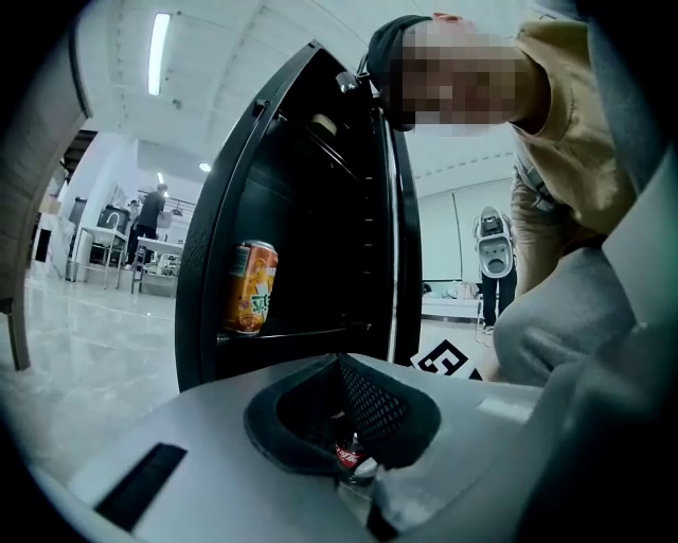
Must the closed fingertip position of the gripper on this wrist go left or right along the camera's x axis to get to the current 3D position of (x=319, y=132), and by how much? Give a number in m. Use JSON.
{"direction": "left", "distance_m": 0.073}

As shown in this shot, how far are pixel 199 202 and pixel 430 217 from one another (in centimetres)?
381.7

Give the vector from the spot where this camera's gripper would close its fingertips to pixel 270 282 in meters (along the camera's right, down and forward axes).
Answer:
(-0.102, -0.039, 0.103)

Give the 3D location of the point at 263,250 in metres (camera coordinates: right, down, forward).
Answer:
(-0.096, -0.028, 0.193)

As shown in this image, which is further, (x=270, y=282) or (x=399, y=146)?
(x=399, y=146)

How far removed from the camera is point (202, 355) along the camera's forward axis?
10.8 centimetres

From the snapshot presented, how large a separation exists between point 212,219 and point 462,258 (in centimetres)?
350.4

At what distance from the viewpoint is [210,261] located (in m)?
0.118

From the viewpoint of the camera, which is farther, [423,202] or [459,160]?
[423,202]

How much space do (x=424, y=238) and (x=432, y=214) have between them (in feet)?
1.799

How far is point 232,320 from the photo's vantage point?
0.586 feet

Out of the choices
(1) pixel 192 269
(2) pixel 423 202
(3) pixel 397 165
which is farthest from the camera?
(2) pixel 423 202

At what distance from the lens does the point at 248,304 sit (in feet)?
0.612

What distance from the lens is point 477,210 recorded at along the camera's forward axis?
2.415m

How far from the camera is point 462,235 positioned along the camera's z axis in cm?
260.8

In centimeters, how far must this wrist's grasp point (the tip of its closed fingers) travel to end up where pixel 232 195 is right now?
16.7

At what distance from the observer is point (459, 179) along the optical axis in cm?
251.4

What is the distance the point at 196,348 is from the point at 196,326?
0.82 inches

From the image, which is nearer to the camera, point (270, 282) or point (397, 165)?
point (270, 282)

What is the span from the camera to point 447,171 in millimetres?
2613

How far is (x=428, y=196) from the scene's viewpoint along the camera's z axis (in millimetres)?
3101

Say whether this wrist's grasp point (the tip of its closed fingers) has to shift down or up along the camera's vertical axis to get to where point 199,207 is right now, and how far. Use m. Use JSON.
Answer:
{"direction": "up", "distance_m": 0.111}

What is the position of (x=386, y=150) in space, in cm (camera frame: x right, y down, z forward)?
(14.7, -37.6, 40.9)

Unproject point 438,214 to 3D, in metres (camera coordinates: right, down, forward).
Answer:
(2.117, -1.227, 2.960)

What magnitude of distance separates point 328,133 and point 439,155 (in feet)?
10.322

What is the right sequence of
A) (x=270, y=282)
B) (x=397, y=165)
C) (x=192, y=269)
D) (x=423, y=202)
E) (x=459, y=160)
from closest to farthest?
(x=192, y=269)
(x=270, y=282)
(x=397, y=165)
(x=459, y=160)
(x=423, y=202)

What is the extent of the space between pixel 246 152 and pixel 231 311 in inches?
7.36
